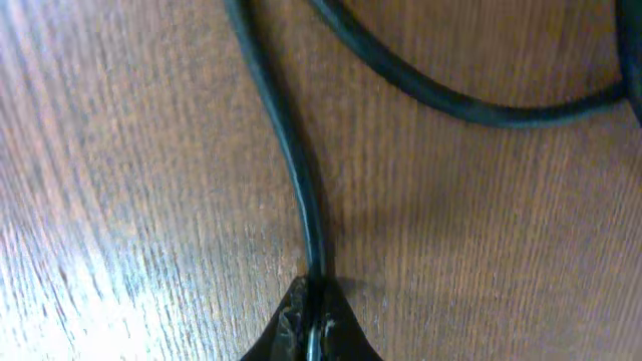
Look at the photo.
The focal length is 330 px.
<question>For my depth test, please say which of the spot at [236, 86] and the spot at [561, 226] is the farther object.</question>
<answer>The spot at [561, 226]</answer>
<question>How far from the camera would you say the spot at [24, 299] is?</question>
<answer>8.9cm</answer>
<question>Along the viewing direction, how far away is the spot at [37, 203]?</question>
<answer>8.2cm</answer>
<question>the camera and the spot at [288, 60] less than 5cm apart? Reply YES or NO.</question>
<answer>NO</answer>
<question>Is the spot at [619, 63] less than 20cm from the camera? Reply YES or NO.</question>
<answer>YES</answer>
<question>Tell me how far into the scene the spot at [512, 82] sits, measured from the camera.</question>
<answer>8.6cm</answer>
